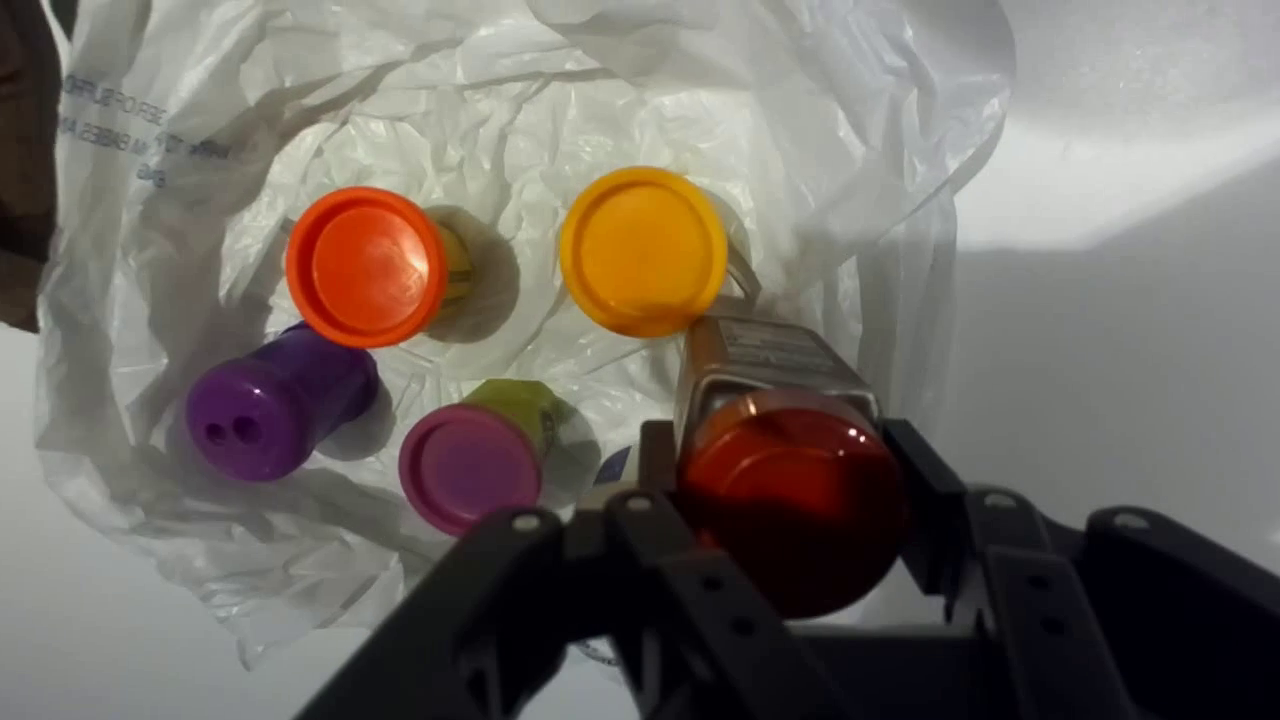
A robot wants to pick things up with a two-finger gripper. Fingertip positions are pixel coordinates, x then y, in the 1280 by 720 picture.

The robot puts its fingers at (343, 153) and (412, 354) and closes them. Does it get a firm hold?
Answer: Yes

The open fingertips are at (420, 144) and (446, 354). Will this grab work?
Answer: Yes

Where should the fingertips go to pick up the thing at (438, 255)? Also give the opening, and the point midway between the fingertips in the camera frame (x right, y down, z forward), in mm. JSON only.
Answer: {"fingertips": [[343, 153], [447, 347]], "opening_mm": 73, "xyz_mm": [-85, -38, 253]}

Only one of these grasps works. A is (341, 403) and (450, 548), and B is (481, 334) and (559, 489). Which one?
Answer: B

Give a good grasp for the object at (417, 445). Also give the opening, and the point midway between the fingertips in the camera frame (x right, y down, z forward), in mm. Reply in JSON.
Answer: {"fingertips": [[426, 366], [550, 492]], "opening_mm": 68, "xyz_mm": [-58, 25, 279]}

